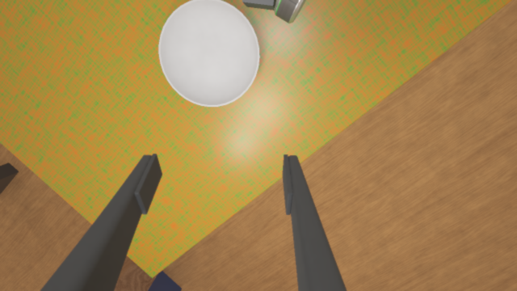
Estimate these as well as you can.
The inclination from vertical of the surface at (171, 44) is 44°.
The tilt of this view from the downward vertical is 19°.
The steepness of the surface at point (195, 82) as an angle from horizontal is 31°.
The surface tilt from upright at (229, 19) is 51°.
